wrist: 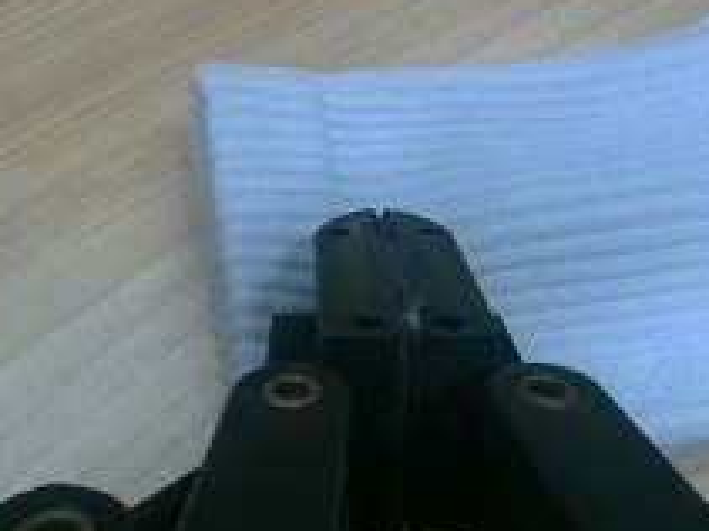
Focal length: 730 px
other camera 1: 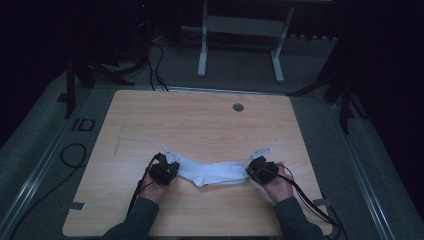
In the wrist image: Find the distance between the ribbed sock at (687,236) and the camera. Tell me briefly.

About 10.1 cm from the camera.

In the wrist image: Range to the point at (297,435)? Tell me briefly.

Roughly 6.7 cm from the viewpoint.

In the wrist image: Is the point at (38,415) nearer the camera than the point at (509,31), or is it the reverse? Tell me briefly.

The point at (38,415).

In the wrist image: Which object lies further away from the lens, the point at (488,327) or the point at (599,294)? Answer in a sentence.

The point at (599,294) is further.

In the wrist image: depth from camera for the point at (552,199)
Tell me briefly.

10.5 cm.

